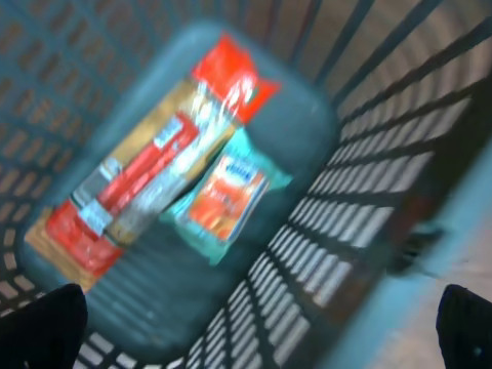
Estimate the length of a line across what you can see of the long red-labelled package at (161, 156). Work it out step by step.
True span ~ 28.5 cm
Edge pixels: (69, 252), (252, 62)
Apparent span = sqrt((252 - 69)**2 + (252 - 62)**2) = 264 px
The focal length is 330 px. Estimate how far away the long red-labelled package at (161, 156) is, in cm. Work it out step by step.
Depth = focal length * true span / apparent span = 330 * 28.5 / 264 = 35.6 cm
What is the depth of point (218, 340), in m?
0.287
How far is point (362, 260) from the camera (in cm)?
16.3
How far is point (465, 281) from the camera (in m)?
0.413
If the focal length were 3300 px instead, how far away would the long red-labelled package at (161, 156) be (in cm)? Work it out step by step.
Depth = focal length * true span / apparent span = 3300 * 28.5 / 264 = 356.2 cm
